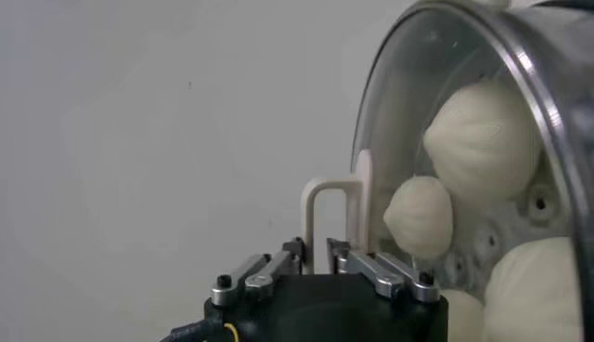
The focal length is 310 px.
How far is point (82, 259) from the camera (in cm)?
50.5
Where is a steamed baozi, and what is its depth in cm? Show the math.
Position in the image: (418, 215)
Edge pixels: (418, 177), (418, 256)
Span in pixels = 256 − 177 = 79 px
True span ≈ 7.5 cm
Distance from the camera = focal length × true span ÷ span in pixels = 310 × 7.5 ÷ 79 = 29.4 cm
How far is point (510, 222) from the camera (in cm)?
20.1
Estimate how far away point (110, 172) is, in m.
0.499
